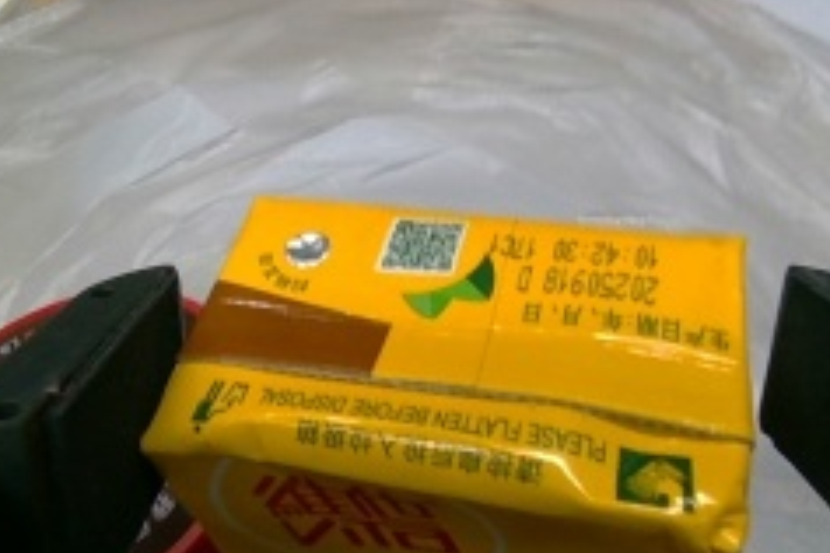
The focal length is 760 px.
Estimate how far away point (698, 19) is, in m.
0.145
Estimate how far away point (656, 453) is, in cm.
7.2
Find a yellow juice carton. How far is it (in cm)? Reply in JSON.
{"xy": [457, 439], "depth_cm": 7.0}
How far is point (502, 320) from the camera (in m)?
0.084
